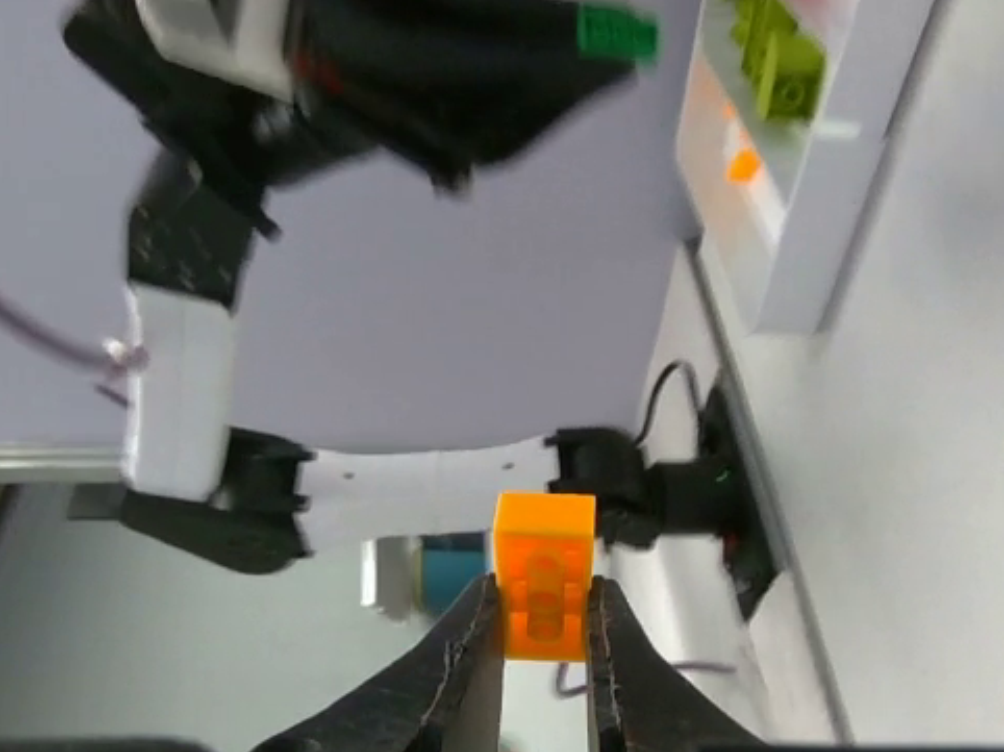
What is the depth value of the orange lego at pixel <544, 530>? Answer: 129 millimetres
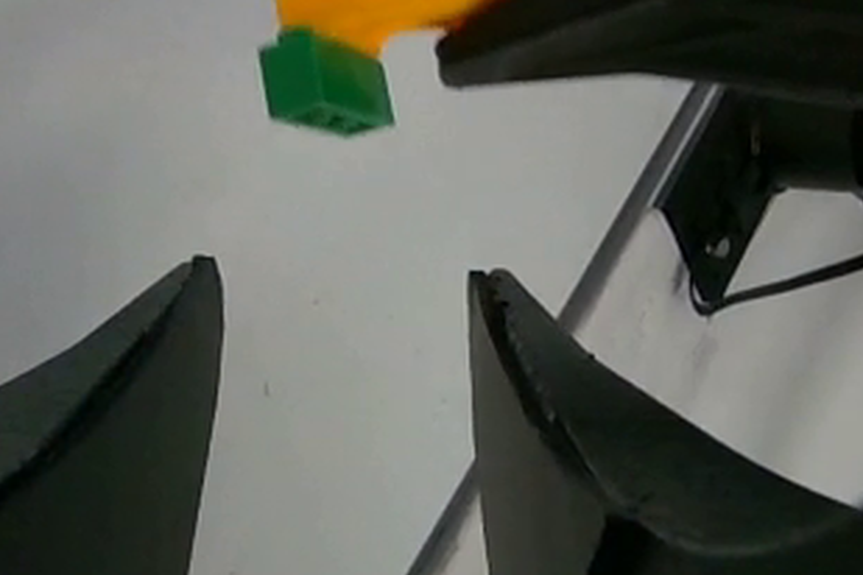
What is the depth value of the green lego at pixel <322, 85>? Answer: 136 millimetres
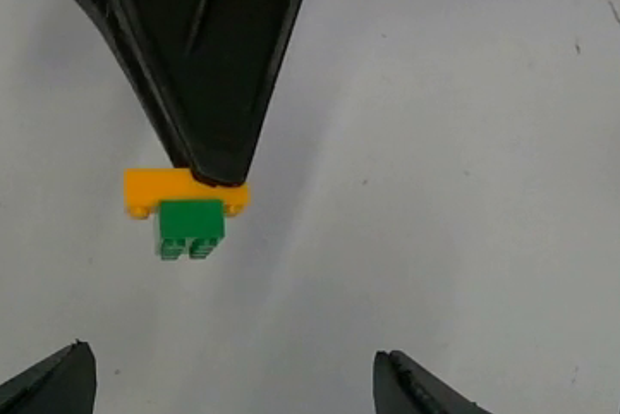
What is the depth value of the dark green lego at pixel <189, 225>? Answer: 166 millimetres
